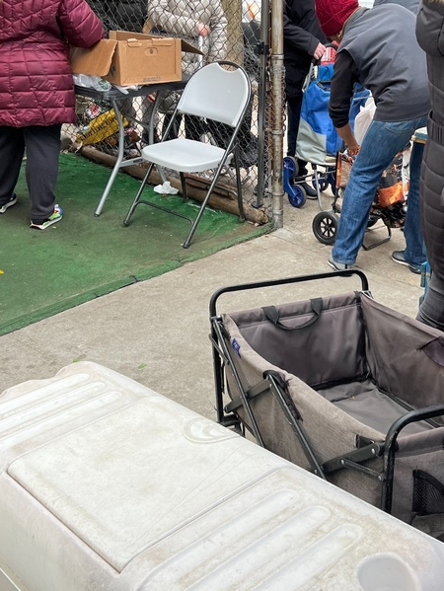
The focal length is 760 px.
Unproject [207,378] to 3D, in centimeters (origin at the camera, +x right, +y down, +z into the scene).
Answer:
(-6, 37, 354)

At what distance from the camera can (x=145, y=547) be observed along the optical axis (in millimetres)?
1393

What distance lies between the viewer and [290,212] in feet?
18.4

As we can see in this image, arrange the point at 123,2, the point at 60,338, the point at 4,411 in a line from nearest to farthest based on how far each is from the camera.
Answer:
1. the point at 4,411
2. the point at 60,338
3. the point at 123,2

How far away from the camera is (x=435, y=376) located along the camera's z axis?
237 cm

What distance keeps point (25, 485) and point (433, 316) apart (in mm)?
1594

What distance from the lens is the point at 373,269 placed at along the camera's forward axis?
15.0ft

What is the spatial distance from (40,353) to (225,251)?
1528 millimetres

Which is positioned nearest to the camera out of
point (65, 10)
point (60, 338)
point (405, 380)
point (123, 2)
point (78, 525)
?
point (78, 525)

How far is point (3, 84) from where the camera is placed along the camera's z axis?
4.93 meters

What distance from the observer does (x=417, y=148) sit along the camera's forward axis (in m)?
4.22

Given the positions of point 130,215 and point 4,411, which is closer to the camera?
point 4,411

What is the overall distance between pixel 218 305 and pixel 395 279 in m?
1.10

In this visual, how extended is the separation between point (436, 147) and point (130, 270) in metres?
2.63

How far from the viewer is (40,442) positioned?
5.62ft

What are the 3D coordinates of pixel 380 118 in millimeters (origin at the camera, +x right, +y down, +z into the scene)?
(846, -944, 3964)

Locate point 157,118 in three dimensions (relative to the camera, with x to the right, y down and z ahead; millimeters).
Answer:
(-534, -1460, 6249)

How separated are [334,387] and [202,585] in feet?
4.68

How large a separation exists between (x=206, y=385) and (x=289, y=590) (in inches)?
87.8

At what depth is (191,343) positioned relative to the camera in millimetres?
3845

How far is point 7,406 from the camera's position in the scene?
73.3 inches

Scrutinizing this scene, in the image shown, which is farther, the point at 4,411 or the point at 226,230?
the point at 226,230

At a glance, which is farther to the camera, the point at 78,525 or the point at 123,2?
the point at 123,2
